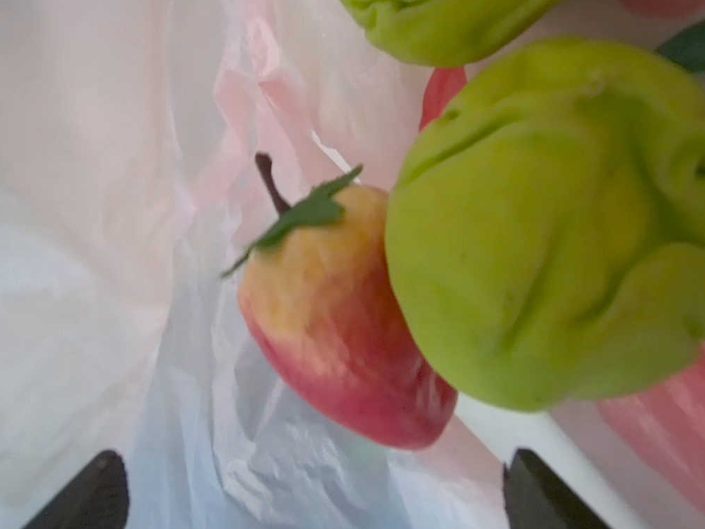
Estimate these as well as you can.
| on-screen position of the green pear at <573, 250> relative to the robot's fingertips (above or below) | above |
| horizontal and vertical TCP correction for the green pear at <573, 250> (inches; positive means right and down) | 1.6, -2.0 |
